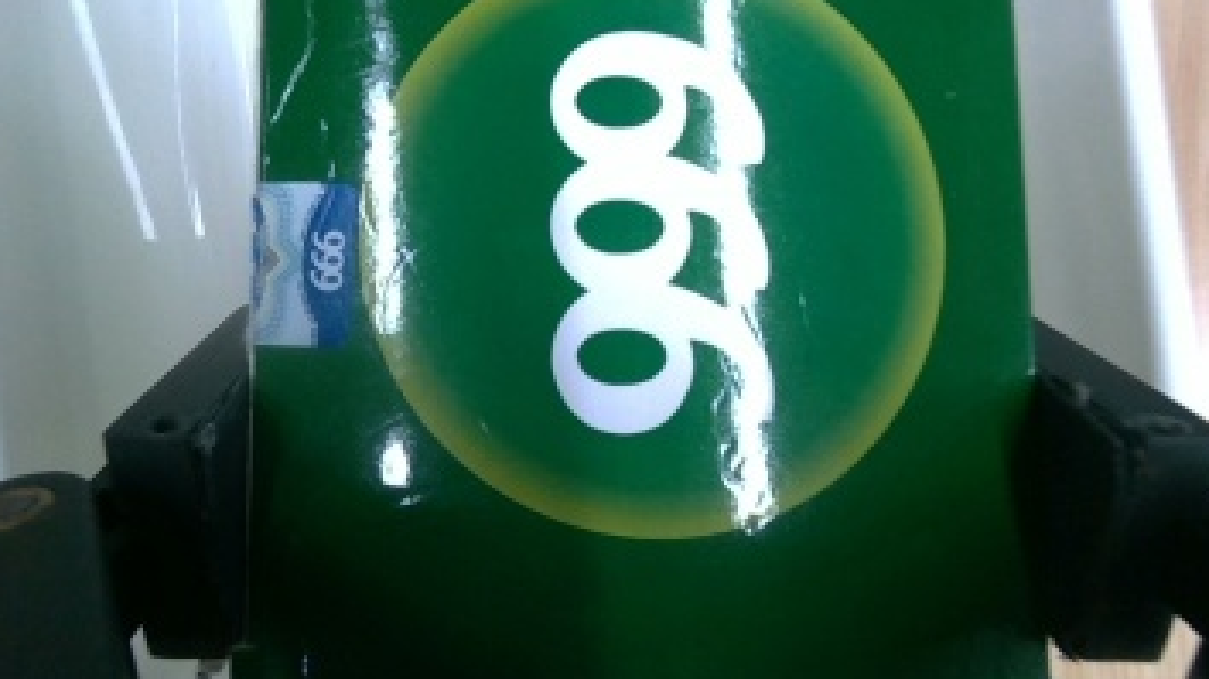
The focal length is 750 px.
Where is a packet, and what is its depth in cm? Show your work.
Location: (643, 363)
Endpoints: (257, 284), (1026, 284)
Apparent size = 1026 − 257 = 769 px
Actual size ≈ 7.8 cm
Depth = focal length × actual size ÷ apparent size = 750 × 7.8 ÷ 769 = 7.6 cm
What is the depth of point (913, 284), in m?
0.075
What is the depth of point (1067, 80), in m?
0.268
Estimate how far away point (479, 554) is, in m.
0.072
